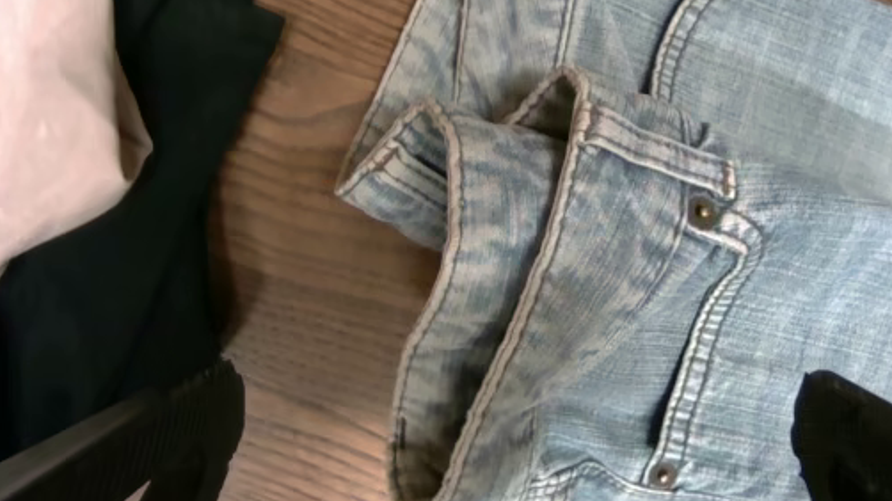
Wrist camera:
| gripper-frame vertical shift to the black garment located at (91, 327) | Down 5.0 centimeters |
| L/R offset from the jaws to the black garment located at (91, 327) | Left 14.0 centimeters |
